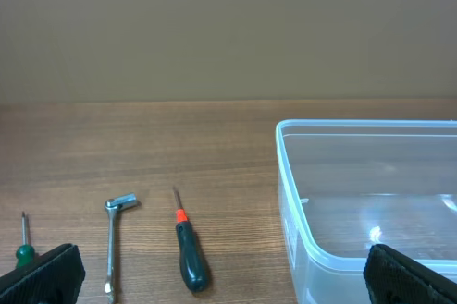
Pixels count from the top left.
Input: Is the wrench at (x=126, y=201)'s center x pixel coordinate greater than the green-handled screwdriver at (x=25, y=252)'s?
Output: Yes
Input: Were the wrench at (x=126, y=201) exchanged with an item placed at the very middle of the picture, in which direction, left or right, would the wrench at (x=126, y=201) be carried?
Output: Right
Input: Shifting the gripper to the camera's left: is that moving closer to the green-handled screwdriver at (x=25, y=252)?
Output: Yes
Input: If you crop this photo a little at a time from the bottom edge, which of the wrench at (x=126, y=201) or the green-handled screwdriver at (x=25, y=252) gets cut off first?
Output: The green-handled screwdriver
